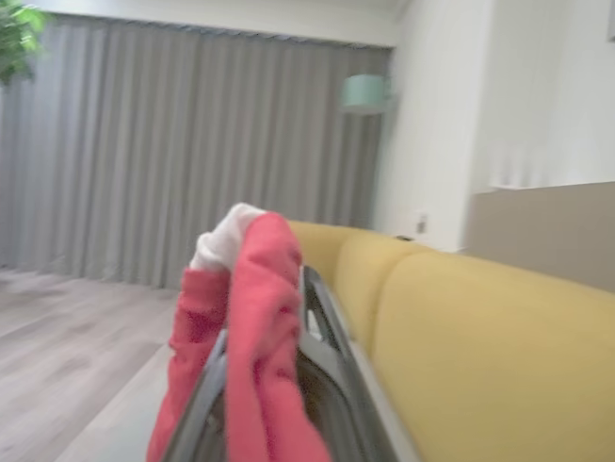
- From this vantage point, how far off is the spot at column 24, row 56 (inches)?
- 114.0 inches
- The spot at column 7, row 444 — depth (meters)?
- 1.225 meters
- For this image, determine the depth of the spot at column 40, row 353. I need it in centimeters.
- 192.2 centimeters
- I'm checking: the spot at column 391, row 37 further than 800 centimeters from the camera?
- no
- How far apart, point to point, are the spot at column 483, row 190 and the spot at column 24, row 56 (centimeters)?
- 289.7 centimeters
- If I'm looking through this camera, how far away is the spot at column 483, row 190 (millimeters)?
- 1734 millimeters
